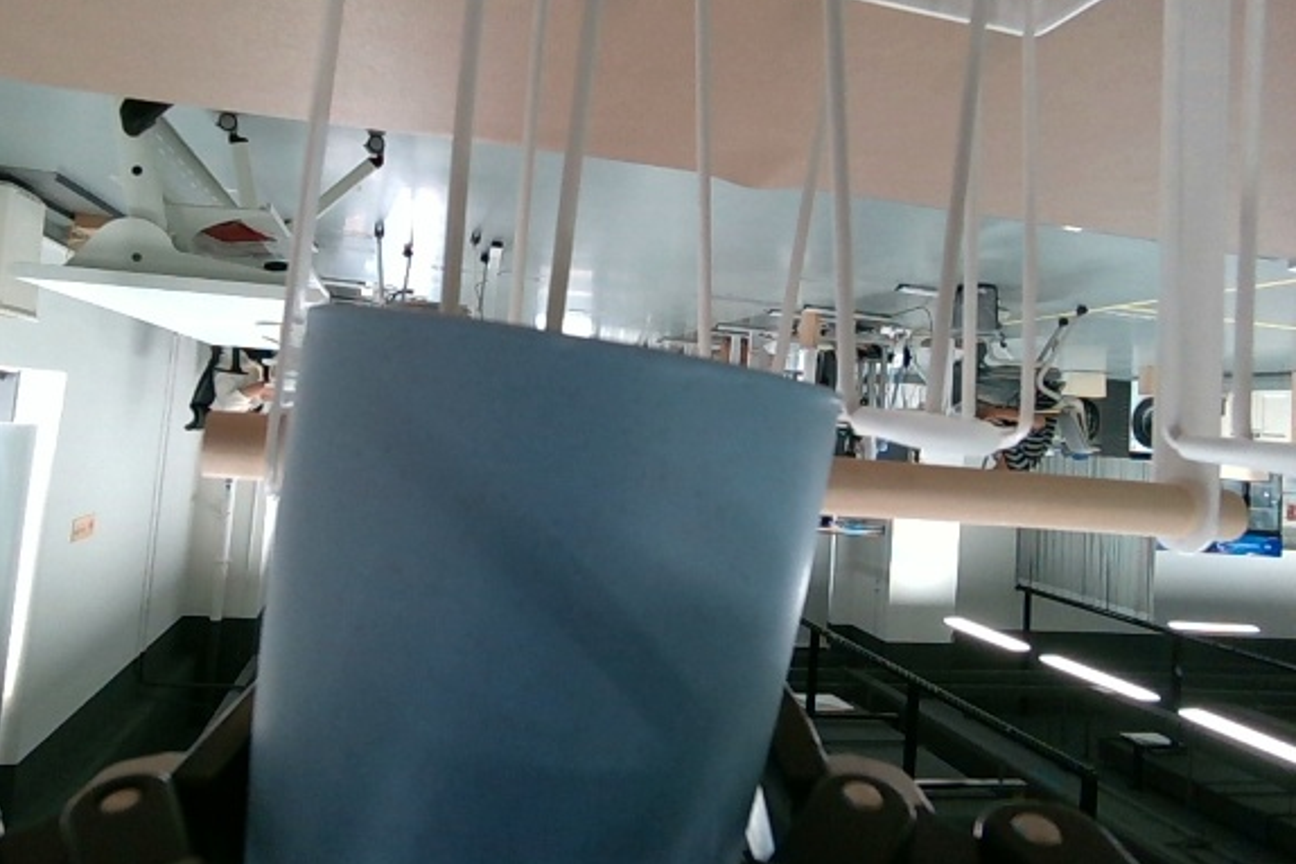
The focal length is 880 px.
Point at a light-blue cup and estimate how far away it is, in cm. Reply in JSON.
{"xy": [531, 594], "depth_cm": 10.9}
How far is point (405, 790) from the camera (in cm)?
11.3
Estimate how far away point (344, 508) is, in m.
0.115
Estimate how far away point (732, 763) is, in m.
0.128
